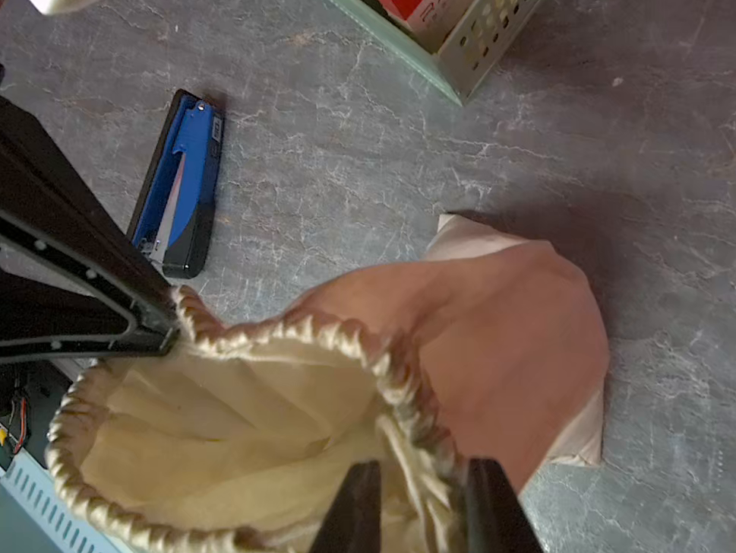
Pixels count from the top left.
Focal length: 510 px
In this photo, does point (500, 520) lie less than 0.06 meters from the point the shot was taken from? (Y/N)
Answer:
N
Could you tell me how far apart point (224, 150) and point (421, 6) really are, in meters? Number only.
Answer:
0.244
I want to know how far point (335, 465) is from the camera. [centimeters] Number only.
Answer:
14.5
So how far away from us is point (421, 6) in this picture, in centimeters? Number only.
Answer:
30.5
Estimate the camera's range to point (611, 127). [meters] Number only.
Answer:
0.348
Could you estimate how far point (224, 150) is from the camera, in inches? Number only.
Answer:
18.8
